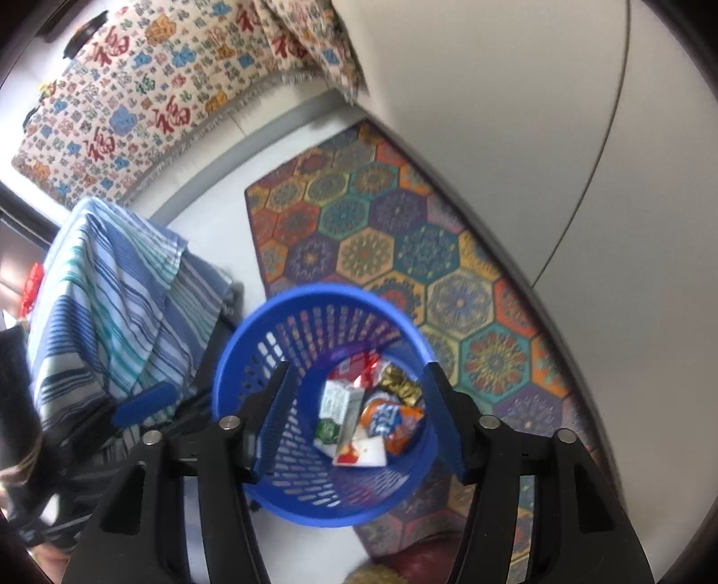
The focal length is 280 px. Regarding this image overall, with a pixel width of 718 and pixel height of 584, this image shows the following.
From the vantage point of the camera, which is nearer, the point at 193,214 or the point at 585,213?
the point at 585,213

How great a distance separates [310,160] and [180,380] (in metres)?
0.719

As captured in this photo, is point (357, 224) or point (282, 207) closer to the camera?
point (357, 224)

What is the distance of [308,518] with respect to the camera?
0.640 feet

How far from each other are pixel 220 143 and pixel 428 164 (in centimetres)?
71.4

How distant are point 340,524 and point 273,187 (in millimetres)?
837

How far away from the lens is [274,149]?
2.858 ft

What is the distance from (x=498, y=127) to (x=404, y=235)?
352 mm

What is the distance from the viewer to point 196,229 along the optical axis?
834mm

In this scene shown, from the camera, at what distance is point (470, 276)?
0.504 m

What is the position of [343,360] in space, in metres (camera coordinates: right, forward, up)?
(-0.023, 0.474, -0.112)

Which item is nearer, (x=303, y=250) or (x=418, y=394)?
(x=418, y=394)

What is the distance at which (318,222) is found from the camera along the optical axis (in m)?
0.663

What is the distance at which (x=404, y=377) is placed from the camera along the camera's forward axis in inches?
16.90

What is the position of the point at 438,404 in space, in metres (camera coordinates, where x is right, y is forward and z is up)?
(0.030, 0.092, -0.039)

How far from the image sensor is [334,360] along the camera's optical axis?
1.545 ft

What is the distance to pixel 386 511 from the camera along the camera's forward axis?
0.629ft

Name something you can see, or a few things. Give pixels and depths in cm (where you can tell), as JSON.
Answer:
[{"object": "carton", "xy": [339, 409], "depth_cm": 40.4}, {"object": "patterned throw", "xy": [134, 90]}, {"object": "blue striped cloth", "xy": [111, 292]}]
